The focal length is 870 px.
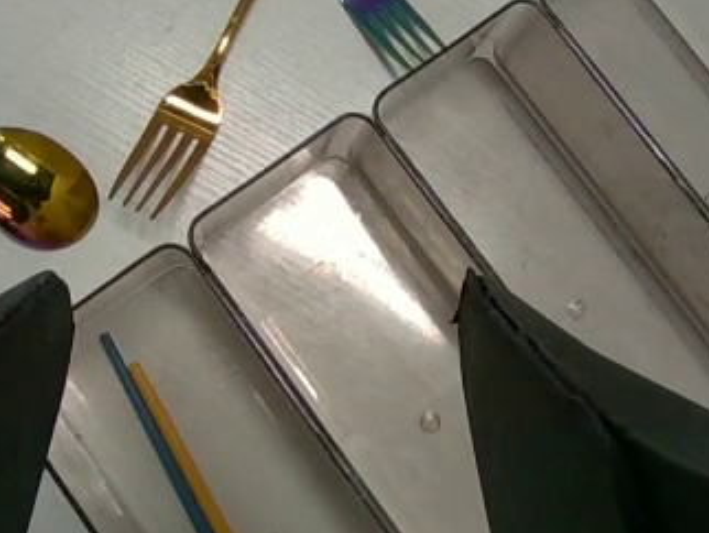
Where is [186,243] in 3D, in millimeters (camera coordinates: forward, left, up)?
(349, 69, 10)

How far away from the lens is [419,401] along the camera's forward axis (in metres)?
0.356

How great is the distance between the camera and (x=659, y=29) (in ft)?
1.267

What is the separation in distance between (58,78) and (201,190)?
0.077 meters

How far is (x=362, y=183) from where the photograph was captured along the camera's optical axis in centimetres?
36.1

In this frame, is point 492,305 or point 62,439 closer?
point 492,305

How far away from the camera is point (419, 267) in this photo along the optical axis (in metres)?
0.361

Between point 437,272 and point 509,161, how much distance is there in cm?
5.8

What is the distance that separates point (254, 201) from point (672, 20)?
205mm

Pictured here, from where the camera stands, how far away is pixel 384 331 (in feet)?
1.171

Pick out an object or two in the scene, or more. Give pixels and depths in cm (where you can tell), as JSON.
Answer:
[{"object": "grey chopstick", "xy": [183, 496], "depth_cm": 33.8}, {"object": "clear containers", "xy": [542, 155]}]

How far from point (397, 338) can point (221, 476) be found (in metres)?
0.089

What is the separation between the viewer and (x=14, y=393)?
4.65 inches

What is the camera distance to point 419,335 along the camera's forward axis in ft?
1.177

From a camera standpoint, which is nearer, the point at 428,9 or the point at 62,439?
the point at 62,439

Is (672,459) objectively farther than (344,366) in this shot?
No

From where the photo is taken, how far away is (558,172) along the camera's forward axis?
1.228 ft

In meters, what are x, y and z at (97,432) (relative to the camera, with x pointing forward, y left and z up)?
(0.337, 0.101, -0.065)
